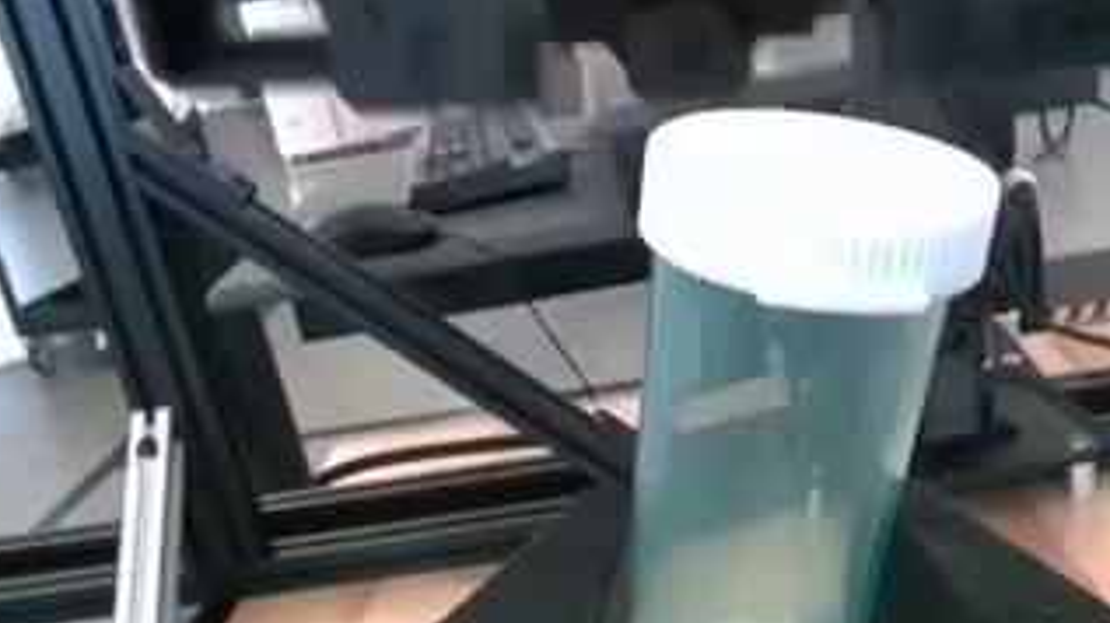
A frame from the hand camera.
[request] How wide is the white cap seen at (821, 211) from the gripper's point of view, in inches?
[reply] It measures about 1.0 in.
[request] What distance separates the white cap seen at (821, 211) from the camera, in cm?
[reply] Looks like 8.0 cm.
